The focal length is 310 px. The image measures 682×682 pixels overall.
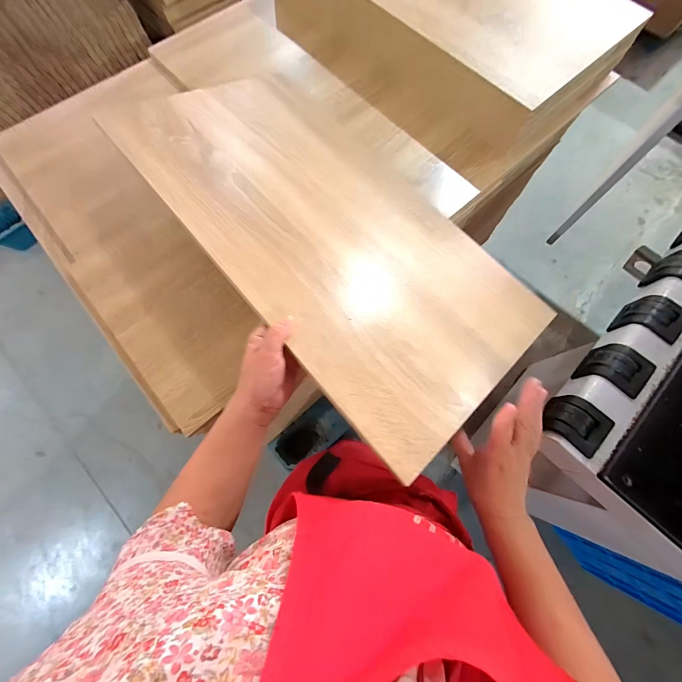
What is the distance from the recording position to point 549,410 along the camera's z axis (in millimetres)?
424

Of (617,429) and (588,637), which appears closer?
(588,637)

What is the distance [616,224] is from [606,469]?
180.0cm

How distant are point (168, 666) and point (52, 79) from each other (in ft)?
7.600

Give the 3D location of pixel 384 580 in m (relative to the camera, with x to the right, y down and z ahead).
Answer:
(0.030, 0.167, 0.213)

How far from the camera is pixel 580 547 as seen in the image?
1.138 metres

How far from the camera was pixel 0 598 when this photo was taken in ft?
3.724

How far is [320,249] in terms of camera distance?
423mm

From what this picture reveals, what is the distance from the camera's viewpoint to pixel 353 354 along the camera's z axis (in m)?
0.361

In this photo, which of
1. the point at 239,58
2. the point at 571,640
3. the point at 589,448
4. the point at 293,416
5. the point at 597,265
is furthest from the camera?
the point at 597,265

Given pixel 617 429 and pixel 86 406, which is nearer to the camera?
pixel 617 429

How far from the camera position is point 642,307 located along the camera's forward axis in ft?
1.469

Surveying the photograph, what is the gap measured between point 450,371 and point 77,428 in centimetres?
153.1

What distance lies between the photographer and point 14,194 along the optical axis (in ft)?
1.824

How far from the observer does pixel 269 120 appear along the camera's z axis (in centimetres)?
52.4

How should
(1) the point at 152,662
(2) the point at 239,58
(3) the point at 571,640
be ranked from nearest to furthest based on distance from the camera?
(1) the point at 152,662, (3) the point at 571,640, (2) the point at 239,58

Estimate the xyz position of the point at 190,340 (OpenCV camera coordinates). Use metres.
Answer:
(-0.228, -0.002, 0.461)

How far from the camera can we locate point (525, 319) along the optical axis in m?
0.433

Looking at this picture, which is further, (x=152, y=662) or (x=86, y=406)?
(x=86, y=406)

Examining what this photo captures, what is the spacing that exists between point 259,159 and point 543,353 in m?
1.529

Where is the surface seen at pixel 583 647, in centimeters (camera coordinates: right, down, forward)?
(23.2, 29.5, 29.3)

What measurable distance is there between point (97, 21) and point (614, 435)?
2.395m

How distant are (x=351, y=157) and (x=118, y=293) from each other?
17.36 inches
